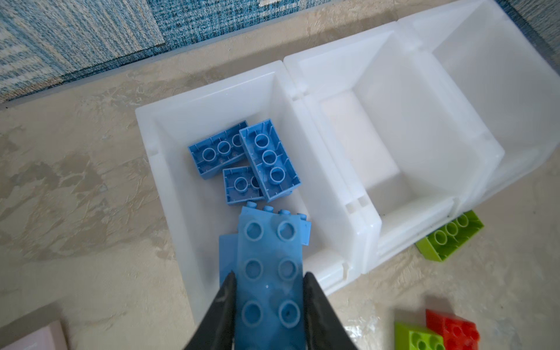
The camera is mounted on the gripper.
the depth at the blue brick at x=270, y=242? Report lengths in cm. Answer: It's 9.6 centimeters away.
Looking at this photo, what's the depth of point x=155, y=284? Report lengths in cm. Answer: It's 18.4 centimeters away.
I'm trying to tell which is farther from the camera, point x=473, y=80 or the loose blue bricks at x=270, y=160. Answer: Point x=473, y=80 lies farther out.
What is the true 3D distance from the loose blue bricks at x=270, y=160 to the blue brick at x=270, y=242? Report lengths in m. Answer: About 0.089 meters.
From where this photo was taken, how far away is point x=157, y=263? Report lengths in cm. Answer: It's roughly 18.9 centimeters from the lens.
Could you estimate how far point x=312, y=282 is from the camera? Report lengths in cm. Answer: Around 8.4 centimeters.
